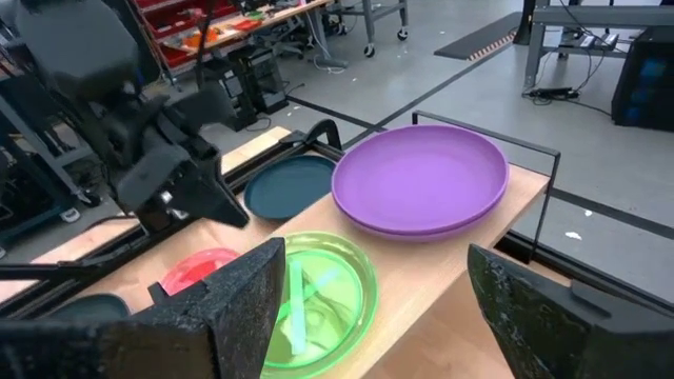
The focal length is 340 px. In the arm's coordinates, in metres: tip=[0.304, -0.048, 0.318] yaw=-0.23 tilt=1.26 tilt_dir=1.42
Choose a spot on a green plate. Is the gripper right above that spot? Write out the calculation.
Green plate: at (315, 300)
Spot straight below the gripper: below the picture
Gap right in the picture ≈ -0.076 m
Gap up in the picture ≈ 0.115 m
Picture right, in the arm's axes = (cos(yaw), sin(yaw)) = (cos(-0.23), sin(-0.23)) = (0.974, -0.228)
Picture up, in the arm's axes = (-sin(yaw), cos(yaw)) = (0.228, 0.974)
Move = gap right · picture right + gap up · picture up = -0.076 · (0.974, -0.228) + 0.115 · (0.228, 0.974) = (-0.048, 0.129) m
Goal = tip + move = (0.304, -0.048) + (-0.048, 0.129) = (0.256, 0.081) m
Distance to move = √((-0.048)² + 0.129²) = 0.138 m
Lined up (within 0.02 m)? 0.138 ≥ 0.02, so no
